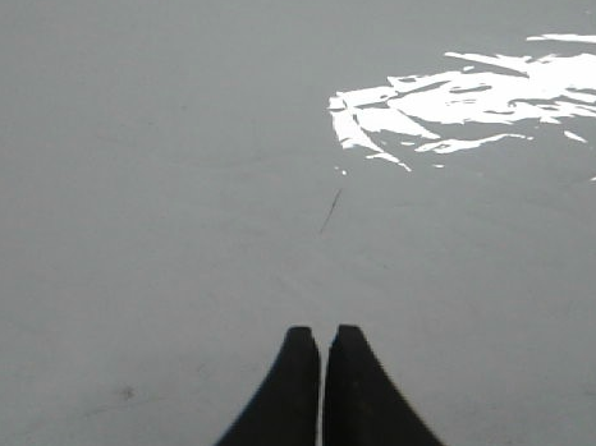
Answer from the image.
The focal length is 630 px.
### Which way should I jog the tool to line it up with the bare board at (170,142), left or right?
left

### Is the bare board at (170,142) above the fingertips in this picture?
yes

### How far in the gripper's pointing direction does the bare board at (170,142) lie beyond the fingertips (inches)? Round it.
around 5 inches

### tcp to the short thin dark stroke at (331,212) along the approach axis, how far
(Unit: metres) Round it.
around 0.10 metres

